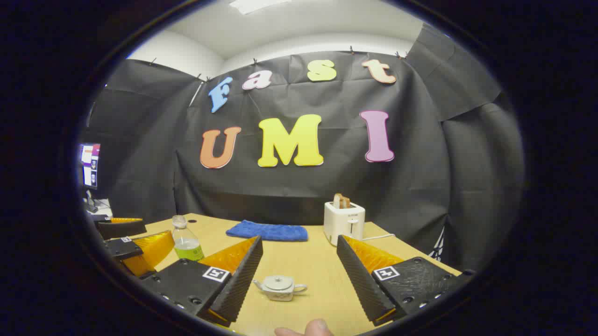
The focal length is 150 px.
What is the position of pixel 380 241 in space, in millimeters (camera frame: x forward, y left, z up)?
(471, -321, -316)

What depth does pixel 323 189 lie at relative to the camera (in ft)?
2.400

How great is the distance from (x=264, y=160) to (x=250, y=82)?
29.10 inches

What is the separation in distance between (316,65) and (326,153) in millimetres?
789

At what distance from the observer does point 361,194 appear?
27.84 inches

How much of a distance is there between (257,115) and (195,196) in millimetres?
754

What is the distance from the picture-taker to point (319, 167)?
746 millimetres

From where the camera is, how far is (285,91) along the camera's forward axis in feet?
2.768

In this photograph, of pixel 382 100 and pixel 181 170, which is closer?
pixel 382 100

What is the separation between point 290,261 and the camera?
39.5 centimetres

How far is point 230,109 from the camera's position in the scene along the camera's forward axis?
0.894 m

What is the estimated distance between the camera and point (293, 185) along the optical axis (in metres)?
0.760

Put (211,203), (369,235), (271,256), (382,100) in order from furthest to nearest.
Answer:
1. (211,203)
2. (382,100)
3. (369,235)
4. (271,256)

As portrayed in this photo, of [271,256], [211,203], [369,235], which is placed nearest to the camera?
[271,256]

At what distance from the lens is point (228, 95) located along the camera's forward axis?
3.023 feet

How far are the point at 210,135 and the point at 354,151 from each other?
93.7 cm

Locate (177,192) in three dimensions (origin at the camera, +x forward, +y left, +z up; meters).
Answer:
(0.852, 0.955, -0.184)

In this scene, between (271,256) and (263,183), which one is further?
(263,183)

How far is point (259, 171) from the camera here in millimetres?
797

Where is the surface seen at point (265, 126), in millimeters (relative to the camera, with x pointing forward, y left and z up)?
(826, 206, 304)

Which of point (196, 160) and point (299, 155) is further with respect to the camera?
point (196, 160)

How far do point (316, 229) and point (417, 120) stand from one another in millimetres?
892

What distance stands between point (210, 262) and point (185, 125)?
1.332 metres
